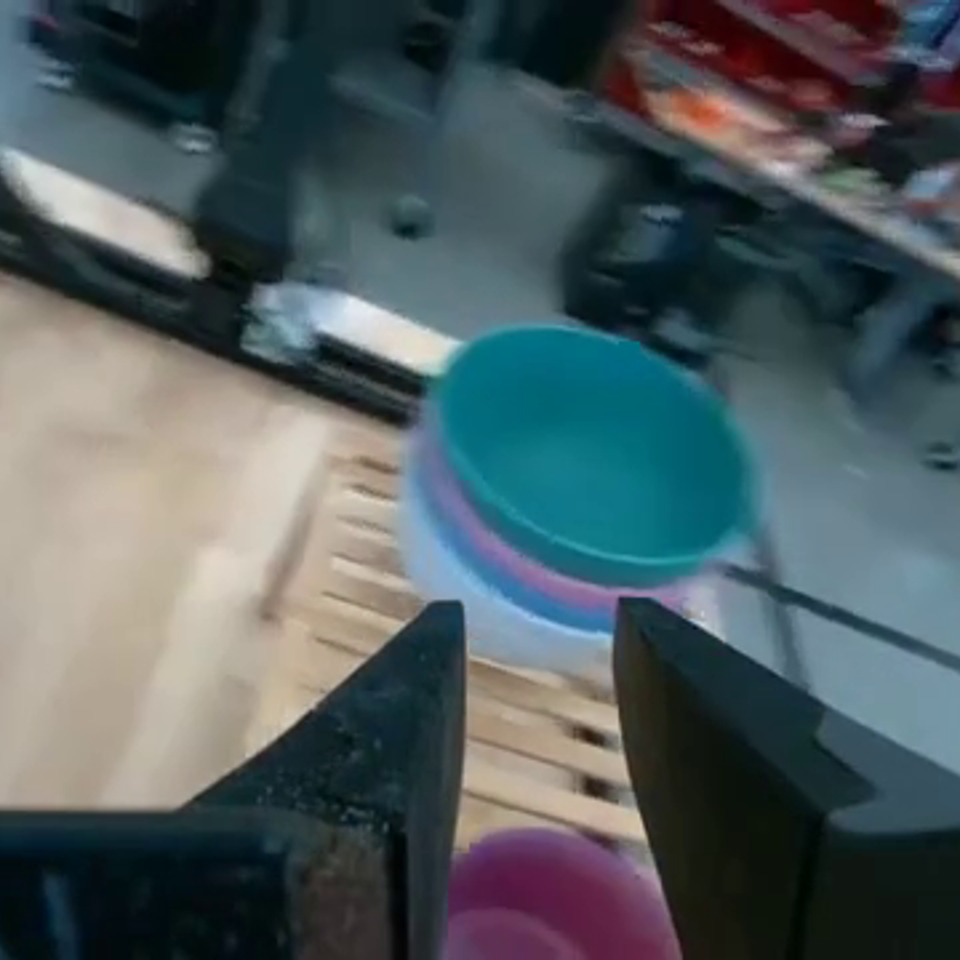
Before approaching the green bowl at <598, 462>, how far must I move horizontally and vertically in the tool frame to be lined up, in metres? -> Aligning the claw with the green bowl at <598, 462> in the gripper's frame takes 0.061m right and 0.083m down.
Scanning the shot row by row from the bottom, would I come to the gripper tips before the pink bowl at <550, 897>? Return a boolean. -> False.
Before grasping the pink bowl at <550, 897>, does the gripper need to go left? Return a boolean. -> False
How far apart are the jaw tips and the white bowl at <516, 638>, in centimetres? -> The distance separating the white bowl at <516, 638> from the fingertips is 24.5cm.
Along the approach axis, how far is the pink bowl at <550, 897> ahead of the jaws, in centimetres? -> Along the gripper's pointing direction, the pink bowl at <550, 897> lies ahead of the fingertips by 13.6cm.
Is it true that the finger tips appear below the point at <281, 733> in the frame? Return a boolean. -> False.
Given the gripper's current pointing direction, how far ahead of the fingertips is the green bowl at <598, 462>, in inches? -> Along the tool axis, the green bowl at <598, 462> sits beyond the tool tip by 12.0in.
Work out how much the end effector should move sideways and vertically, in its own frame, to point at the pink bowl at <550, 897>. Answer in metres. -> To line the gripper up with the pink bowl at <550, 897> in its own frame, it should move 0.024m right and 0.186m down.
